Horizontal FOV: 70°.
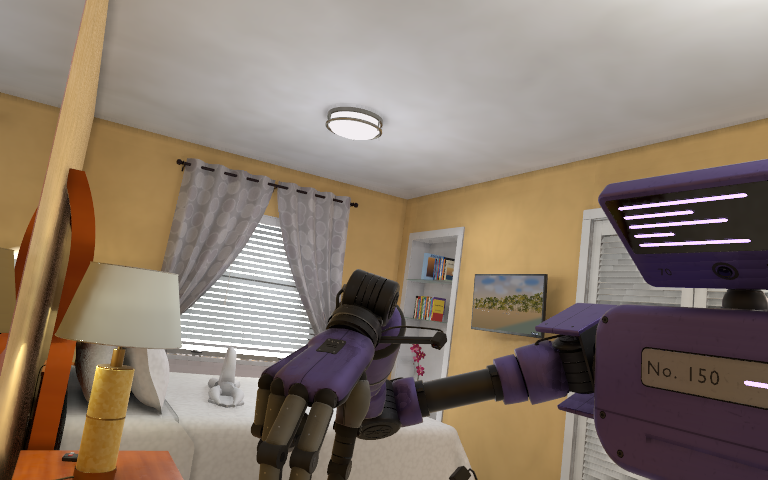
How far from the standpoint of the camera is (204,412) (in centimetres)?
233.0

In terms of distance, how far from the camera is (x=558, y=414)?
3.25m

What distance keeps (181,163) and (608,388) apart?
12.336 ft

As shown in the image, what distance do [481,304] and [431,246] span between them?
133.2 cm

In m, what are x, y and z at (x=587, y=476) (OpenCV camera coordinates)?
(1.125, 1.308, 3.019)

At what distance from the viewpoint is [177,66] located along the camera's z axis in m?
2.87

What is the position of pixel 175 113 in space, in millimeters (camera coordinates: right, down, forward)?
(-1392, -845, 3645)

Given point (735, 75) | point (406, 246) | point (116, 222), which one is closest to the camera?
point (735, 75)

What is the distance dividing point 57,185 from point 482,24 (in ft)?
5.13

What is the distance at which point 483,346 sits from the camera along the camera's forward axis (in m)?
3.93

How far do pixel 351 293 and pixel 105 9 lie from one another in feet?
6.33

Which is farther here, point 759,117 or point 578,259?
point 578,259

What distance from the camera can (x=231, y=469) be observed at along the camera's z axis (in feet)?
7.29

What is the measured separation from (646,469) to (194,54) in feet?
8.47

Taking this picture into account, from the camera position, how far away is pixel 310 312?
15.131ft

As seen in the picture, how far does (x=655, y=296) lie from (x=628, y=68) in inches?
48.83

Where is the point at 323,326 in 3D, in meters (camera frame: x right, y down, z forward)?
(-0.517, 0.739, 4.662)

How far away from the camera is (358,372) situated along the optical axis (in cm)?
78.5

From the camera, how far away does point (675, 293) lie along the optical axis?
2777mm

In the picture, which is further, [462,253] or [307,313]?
[307,313]

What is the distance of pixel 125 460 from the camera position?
71.27 inches

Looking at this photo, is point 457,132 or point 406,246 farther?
point 406,246

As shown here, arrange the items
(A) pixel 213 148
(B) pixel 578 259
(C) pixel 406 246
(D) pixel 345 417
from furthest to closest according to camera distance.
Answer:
1. (C) pixel 406 246
2. (A) pixel 213 148
3. (B) pixel 578 259
4. (D) pixel 345 417
